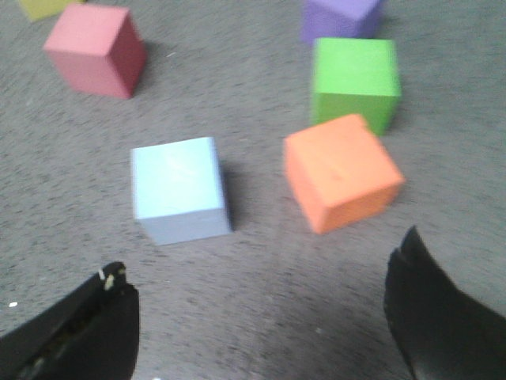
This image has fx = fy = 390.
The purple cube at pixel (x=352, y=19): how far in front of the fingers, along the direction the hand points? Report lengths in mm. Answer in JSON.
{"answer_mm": 279}
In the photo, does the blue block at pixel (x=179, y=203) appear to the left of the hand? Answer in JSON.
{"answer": true}
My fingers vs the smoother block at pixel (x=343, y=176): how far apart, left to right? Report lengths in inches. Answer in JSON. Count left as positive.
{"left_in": -2.4}
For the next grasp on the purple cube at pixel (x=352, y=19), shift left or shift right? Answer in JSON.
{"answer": "right"}
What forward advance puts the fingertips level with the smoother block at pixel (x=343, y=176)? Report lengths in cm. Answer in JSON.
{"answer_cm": 16.1}
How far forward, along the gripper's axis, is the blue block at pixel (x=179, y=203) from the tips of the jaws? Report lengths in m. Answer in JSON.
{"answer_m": 0.151}
